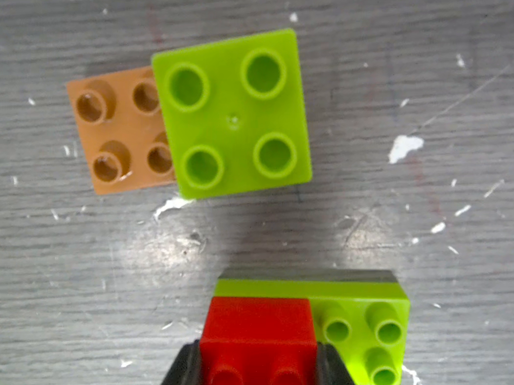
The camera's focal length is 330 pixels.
Forward gap along the approach axis between gripper tips and the tan brick located at (117, 132), in millimetres? Just the number.
=> 23
Forward gap along the approach axis between gripper tips and the lime green oblong brick located at (364, 324), in millimetres? Just the number.
=> 9
how much do we translate the arm in the plane at right angles to the fingers to target the red lego brick located at (258, 335)
(in millimetres)
=> left 3, then up 13
How far does the camera sit from the lime green square brick located at (232, 114), in millimetres? Just the number.
=> 69
Does the hand's line of travel pass the lime green oblong brick located at (364, 324) at a distance of 10 mm or less?
=> No.
Before grasping, in my camera's picture, do I need to go up or down to point straight at the tan brick located at (117, 132)?
=> up
Align with the tan brick located at (117, 132): left or right?
=> left
